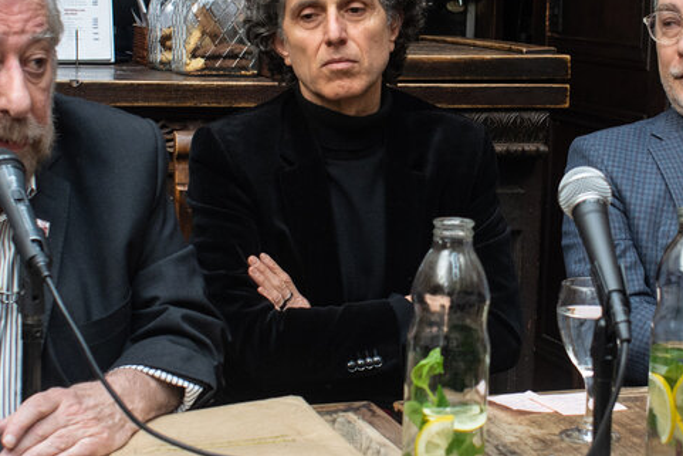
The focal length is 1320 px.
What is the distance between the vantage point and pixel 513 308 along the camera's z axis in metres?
2.27

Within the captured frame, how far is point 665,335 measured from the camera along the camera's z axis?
1.38 meters

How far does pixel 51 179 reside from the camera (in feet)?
5.97

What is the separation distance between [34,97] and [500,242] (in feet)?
2.98

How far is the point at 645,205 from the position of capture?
7.54ft

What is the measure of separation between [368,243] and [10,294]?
0.72 meters

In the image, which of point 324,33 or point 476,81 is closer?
point 324,33

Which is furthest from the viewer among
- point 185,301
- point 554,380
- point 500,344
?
point 554,380

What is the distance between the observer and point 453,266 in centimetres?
126

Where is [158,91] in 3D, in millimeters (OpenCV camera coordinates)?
(-369, -275, 2691)

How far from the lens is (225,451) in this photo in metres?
1.38

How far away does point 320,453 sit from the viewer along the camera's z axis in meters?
1.40

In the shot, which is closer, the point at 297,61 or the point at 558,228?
the point at 297,61

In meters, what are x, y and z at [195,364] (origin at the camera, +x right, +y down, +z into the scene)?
(-0.19, 0.18, 1.72)

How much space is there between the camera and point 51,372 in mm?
1760

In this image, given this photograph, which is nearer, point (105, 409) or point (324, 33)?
point (105, 409)

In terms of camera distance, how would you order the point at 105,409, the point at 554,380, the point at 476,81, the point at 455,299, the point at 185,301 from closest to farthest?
the point at 455,299, the point at 105,409, the point at 185,301, the point at 476,81, the point at 554,380

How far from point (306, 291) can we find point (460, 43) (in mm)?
1449

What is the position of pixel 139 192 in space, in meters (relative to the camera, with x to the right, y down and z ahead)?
(-0.28, -0.05, 1.87)

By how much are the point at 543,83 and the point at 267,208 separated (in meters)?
1.01

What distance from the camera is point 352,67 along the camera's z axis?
2.25m

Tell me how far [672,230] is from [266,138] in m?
0.72

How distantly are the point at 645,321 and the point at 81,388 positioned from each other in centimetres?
98
